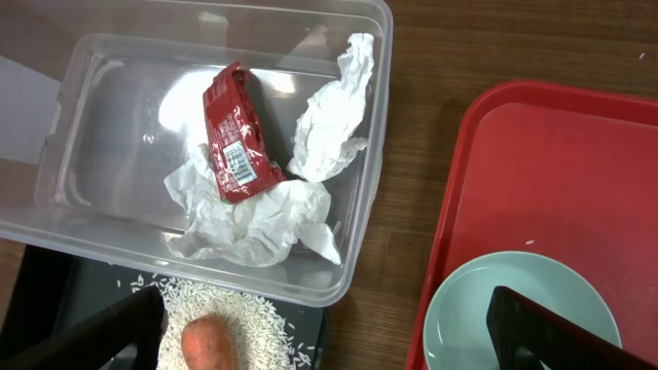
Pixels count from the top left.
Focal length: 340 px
How far is it, along the gripper's heading, from the fingertips to the red wrapper seen at <248, 174>? Roughly is fine. Spell it out.
=> one hundred sixty-nine millimetres
how far in front of the tool tip is the white napkin seen at <325, 152>, along the approach
Roughly is fine. Spell it out.
=> one hundred sixty-nine millimetres
Looking at the image, how far left or right of the fingertips is the red wrapper seen at <248, 174>? Roughly is fine. Spell it out.
=> sixty-three millimetres left
